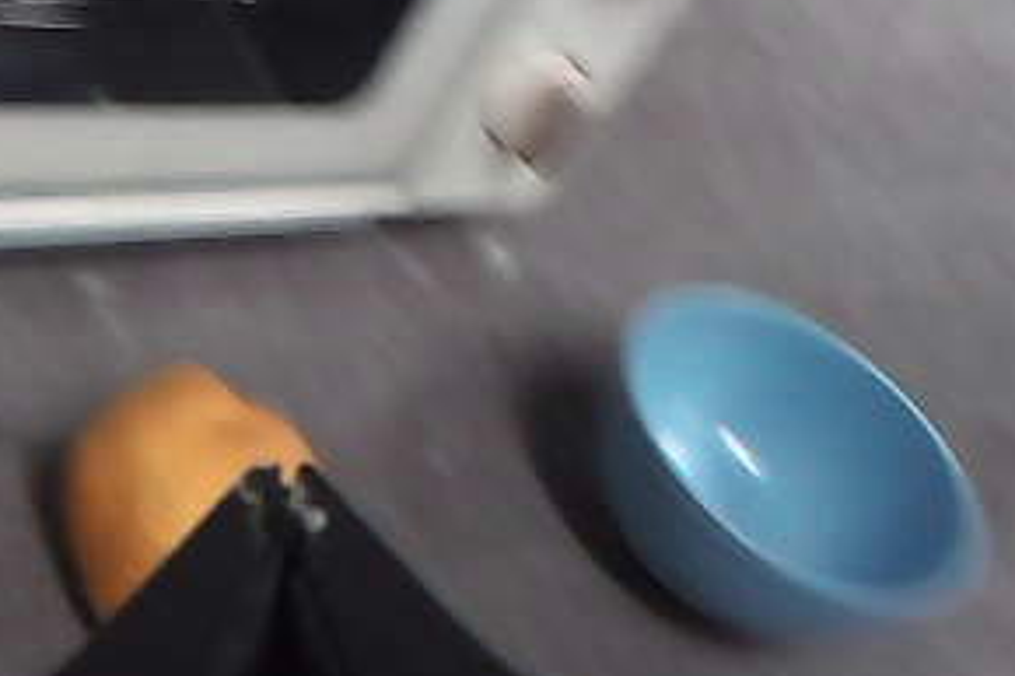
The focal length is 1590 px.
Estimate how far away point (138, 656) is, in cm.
9.6
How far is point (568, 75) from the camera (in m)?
0.512
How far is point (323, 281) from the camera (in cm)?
54.1
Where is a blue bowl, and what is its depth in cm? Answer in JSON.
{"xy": [782, 485], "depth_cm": 52.7}
